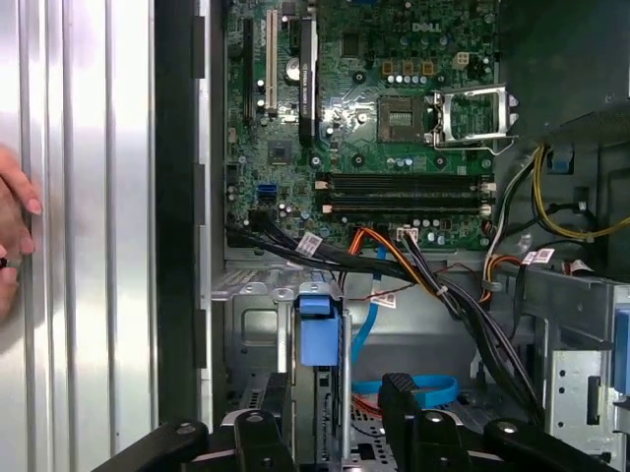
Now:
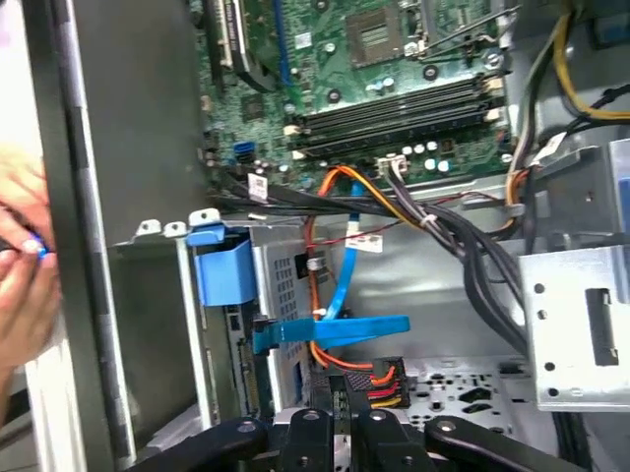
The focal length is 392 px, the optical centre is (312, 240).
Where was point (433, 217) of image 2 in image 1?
[445, 289]
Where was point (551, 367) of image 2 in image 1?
[561, 424]
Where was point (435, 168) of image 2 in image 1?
[434, 240]
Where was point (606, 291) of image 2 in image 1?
[599, 378]
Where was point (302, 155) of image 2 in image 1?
[329, 210]
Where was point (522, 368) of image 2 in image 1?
[467, 400]
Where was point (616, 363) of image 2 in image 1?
[598, 423]
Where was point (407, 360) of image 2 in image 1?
hidden
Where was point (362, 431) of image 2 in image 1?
on the gripper
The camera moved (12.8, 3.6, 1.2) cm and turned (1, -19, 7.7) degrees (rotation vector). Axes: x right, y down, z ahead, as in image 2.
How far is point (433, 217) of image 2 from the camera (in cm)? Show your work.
In image 1: (445, 289)
Lens distortion: small
With the camera's turn undone = (445, 289) rotated by (-1, 19, -7.7) degrees = (623, 275)
Shift in x = 623 - 433 = 190 px
Pixels from centre = 623 - 312 = 311 px
Depth = (focal length * move right - pixels from centre * move ahead) / shift = (392 * 12.8 - 311 * 1.2) / 190 = (5017.6 - 373.2) / 190 = 4644.4 / 190 = 24.4 cm
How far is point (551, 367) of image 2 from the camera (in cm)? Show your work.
In image 1: (561, 424)
Lens distortion: small
With the camera's turn undone = (561, 424) rotated by (-1, 19, -7.7) degrees = (845, 444)
Shift in x = 845 - 551 = 294 px
Pixels from centre = 845 - 312 = 533 px
Depth = (focal length * move right - pixels from centre * move ahead) / shift = (392 * 12.8 - 533 * 1.2) / 294 = (5017.6 - 639.6) / 294 = 4378 / 294 = 14.9 cm
